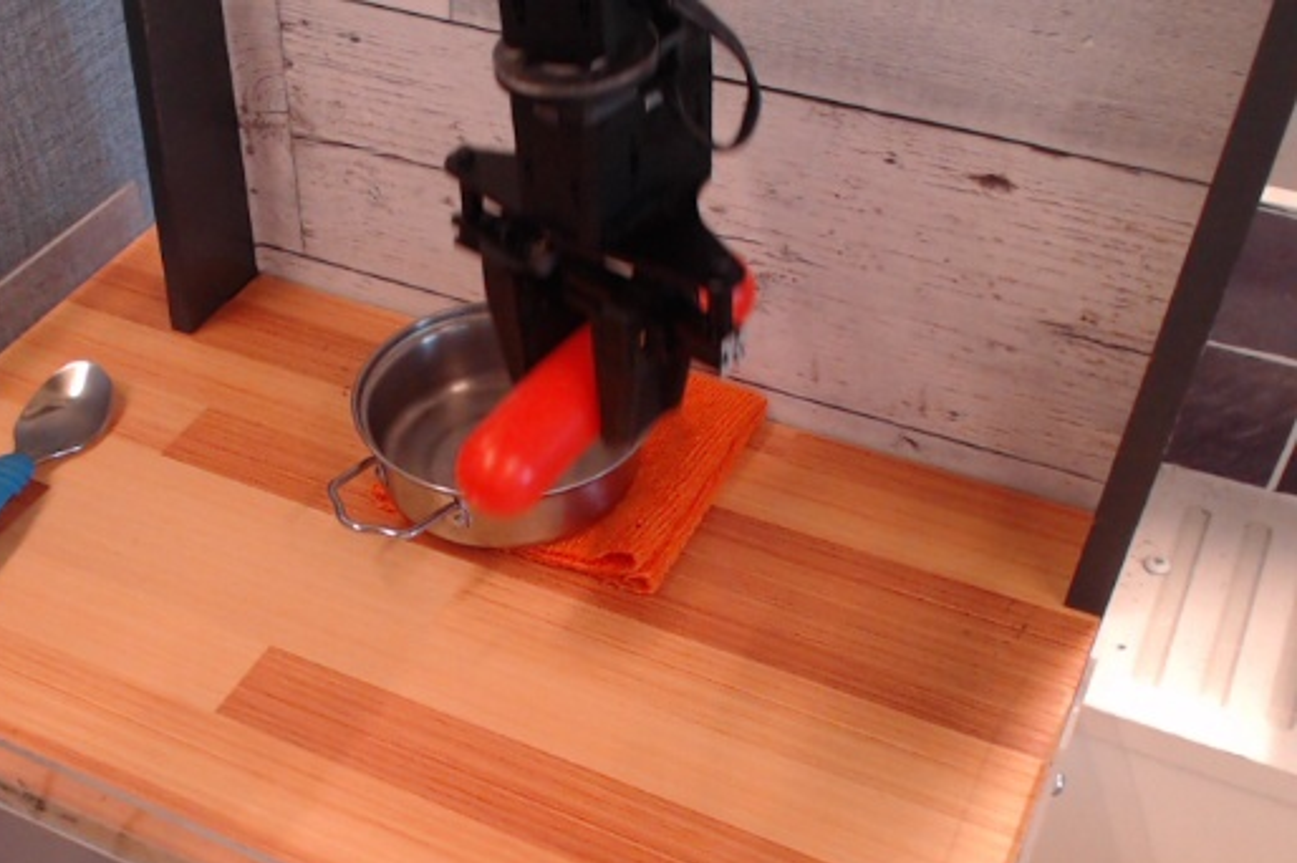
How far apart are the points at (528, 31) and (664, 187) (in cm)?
5.8
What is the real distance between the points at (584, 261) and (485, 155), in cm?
4.2
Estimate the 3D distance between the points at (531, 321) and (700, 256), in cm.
6.6
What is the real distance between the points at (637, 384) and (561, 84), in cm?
8.2
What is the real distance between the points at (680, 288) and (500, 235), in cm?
5.8
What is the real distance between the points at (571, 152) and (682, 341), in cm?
5.5
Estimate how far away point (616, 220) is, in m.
0.388
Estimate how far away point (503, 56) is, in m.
0.368
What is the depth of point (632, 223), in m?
0.393
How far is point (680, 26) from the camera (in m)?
0.375
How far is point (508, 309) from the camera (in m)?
0.426
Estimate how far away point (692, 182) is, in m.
0.402
